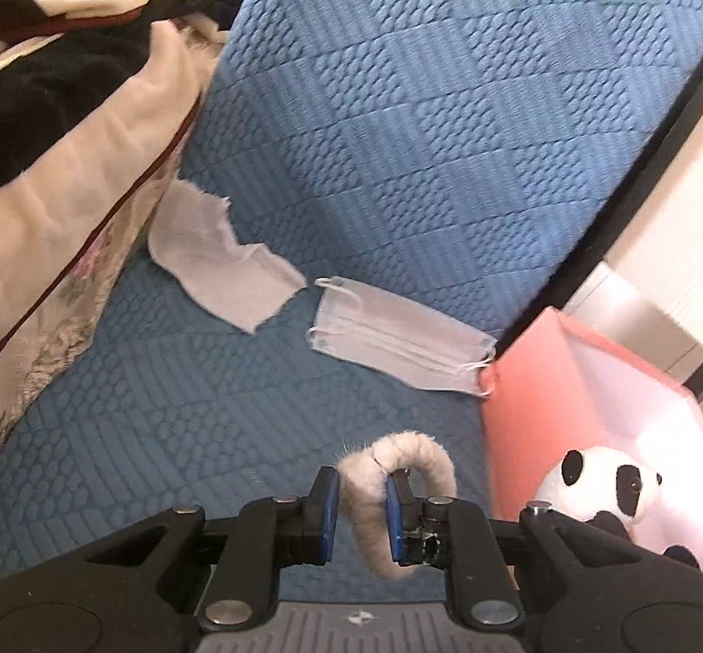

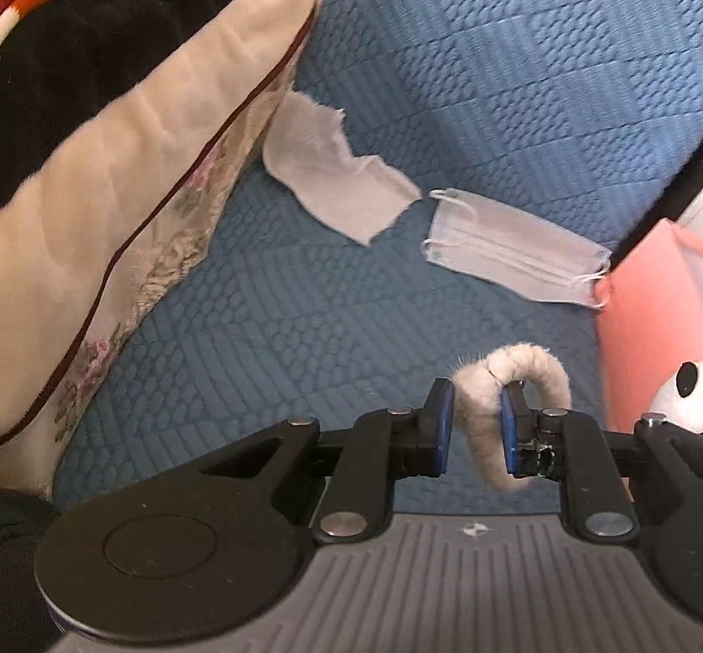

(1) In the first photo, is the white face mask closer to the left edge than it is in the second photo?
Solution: yes
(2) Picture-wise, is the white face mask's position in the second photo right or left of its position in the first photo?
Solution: right
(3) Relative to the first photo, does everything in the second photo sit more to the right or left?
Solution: right
